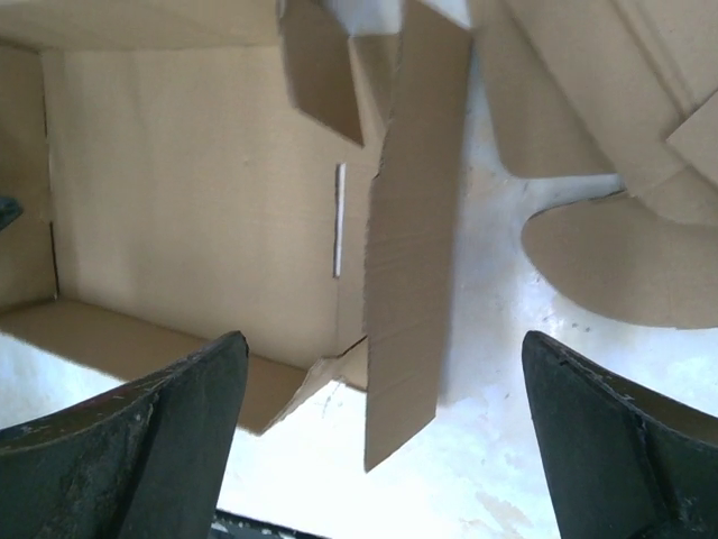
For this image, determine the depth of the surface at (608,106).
Around 174mm.

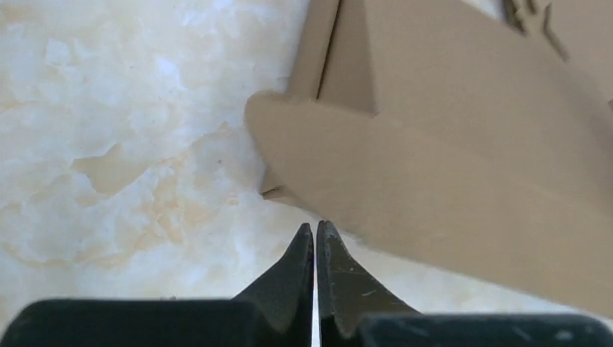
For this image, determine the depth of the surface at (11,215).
Around 245mm.

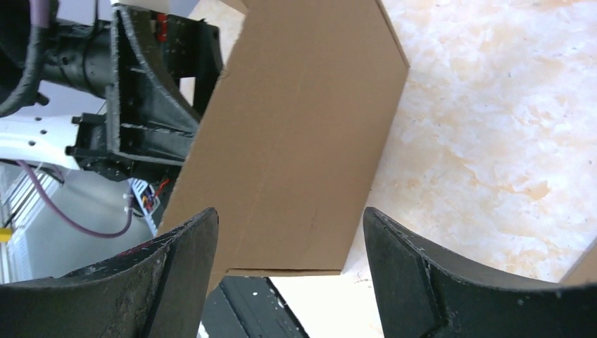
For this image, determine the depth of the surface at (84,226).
Around 616mm.

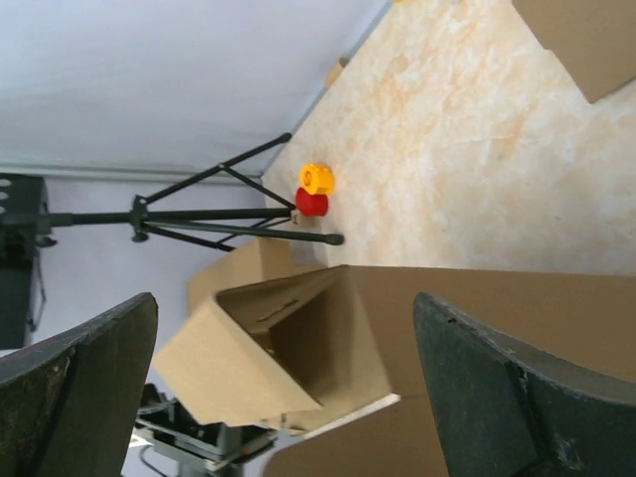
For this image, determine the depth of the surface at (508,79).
Around 416mm.

